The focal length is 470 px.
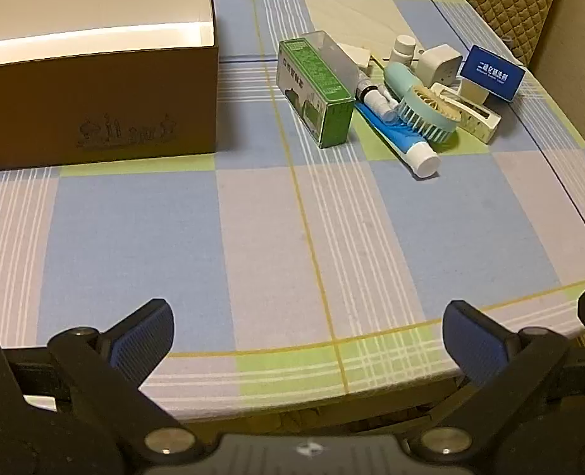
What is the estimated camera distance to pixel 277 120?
0.472 m

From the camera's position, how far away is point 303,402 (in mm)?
310

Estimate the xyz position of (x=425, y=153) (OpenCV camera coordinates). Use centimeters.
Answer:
(12.5, -7.8, 42.6)

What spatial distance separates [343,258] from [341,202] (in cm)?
5.9

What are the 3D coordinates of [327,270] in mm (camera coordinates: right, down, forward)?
(27, 26, 374)

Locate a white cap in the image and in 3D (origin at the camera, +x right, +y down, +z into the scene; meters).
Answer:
[422,160], at (0.121, -0.071, 0.425)

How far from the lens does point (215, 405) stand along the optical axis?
0.301 m

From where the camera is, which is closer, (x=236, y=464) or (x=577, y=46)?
(x=236, y=464)

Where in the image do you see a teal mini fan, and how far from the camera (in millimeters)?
[425, 108], 438 millimeters

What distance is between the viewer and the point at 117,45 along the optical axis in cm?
51.8

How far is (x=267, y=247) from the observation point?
37.9 cm

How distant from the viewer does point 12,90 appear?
1.061 feet

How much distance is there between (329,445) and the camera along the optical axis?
6.2 cm

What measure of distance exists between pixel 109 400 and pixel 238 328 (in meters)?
0.267

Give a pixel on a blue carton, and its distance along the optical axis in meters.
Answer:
(491, 74), 0.446 meters

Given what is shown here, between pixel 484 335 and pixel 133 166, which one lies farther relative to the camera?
pixel 133 166

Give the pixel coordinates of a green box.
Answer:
[312,93]

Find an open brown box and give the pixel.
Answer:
[55,105]

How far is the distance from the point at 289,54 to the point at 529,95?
1.131 feet

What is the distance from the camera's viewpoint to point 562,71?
1042 mm

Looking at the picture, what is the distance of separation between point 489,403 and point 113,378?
0.212 ft

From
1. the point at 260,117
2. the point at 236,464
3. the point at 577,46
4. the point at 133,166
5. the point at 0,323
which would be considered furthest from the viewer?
the point at 577,46
